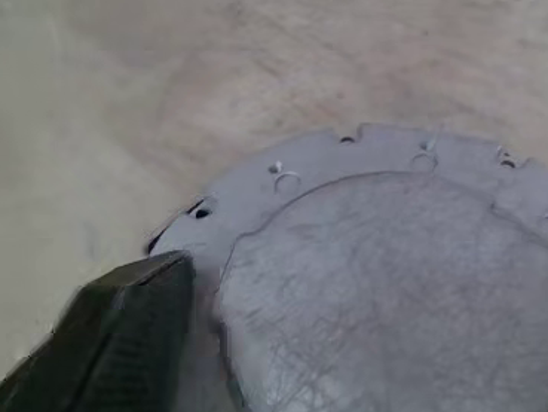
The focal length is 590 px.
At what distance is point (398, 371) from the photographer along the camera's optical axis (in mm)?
87

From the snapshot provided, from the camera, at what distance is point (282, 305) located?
95 millimetres

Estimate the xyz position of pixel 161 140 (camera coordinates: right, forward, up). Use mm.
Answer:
(-29, 160, 17)

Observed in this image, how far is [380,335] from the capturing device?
90mm

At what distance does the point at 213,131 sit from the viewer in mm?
161

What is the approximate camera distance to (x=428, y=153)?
0.11 m

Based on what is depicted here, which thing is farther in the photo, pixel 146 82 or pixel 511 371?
pixel 146 82

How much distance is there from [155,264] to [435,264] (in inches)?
1.79

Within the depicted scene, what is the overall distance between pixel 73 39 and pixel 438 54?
0.11m

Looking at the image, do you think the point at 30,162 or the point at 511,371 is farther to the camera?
the point at 30,162

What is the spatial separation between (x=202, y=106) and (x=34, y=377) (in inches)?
4.39

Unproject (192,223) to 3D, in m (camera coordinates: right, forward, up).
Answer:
(-0.015, 0.111, -0.003)

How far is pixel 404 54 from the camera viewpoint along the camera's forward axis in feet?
0.56

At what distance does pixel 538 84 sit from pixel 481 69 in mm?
16

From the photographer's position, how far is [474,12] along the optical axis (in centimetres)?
17.8

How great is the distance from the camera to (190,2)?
0.19 meters

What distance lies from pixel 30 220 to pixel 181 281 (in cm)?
6.7

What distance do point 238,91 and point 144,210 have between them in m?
0.05

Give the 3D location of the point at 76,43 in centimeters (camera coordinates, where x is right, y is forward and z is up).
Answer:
(-5.9, 18.5, 4.9)

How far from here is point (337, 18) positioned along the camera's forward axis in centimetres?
18.2

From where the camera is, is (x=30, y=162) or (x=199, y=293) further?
(x=30, y=162)
